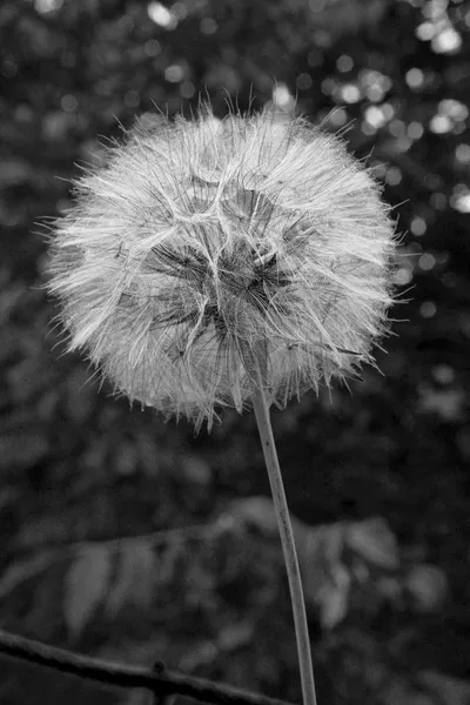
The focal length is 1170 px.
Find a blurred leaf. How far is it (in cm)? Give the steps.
Pixel: (326, 572)
Endpoints: (321, 526), (330, 626)
Size in the image = √((330 − 321)² + (626 − 526)²) = 100 px
Real size ≈ 5.0 cm
Distance from the camera = focal length × real size / size in the image = 1170 × 5.0 / 100 = 58.5 cm
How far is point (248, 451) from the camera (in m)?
0.74
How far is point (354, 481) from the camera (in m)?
0.72
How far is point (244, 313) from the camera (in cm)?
34.9
